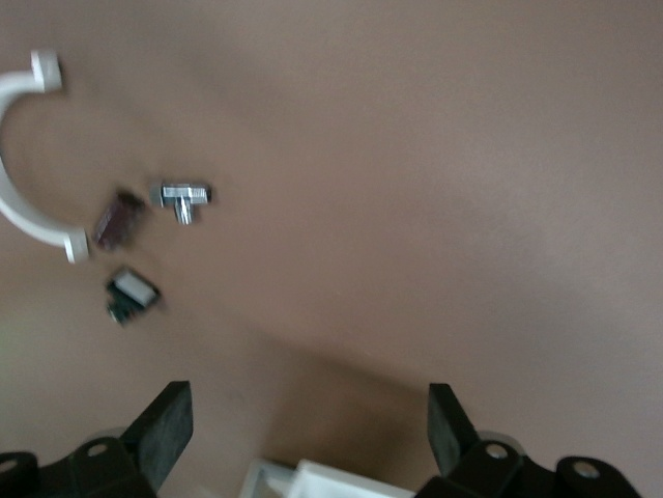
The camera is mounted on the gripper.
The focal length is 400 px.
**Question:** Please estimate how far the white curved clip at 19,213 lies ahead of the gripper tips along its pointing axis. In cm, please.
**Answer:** 26 centimetres.

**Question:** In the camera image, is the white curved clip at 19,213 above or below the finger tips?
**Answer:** Above.

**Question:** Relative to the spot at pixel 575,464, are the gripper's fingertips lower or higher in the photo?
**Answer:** Higher.

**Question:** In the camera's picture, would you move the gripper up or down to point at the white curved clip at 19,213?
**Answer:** Up.

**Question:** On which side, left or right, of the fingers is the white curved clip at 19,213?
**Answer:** Left.

